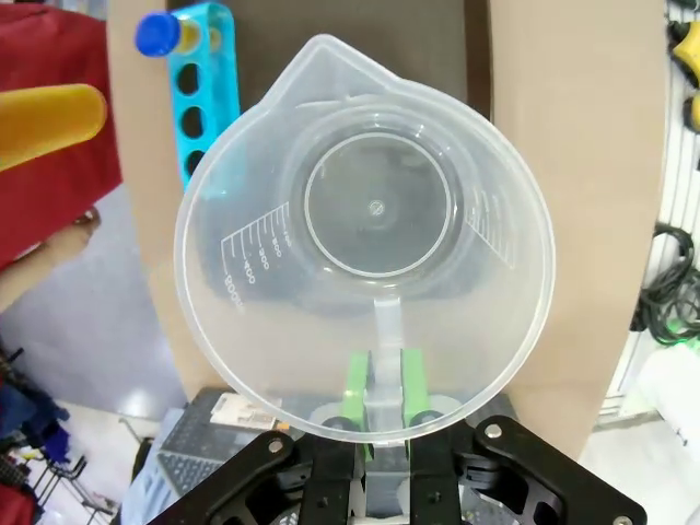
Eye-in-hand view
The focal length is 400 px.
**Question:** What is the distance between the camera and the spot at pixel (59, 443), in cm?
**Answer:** 209.3

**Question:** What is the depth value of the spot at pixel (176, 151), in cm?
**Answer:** 37.0

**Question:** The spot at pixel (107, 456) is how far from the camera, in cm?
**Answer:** 217.2

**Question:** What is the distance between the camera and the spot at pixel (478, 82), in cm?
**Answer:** 30.8

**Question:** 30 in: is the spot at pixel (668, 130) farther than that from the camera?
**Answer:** no

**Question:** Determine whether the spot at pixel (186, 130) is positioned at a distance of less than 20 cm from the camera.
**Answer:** no

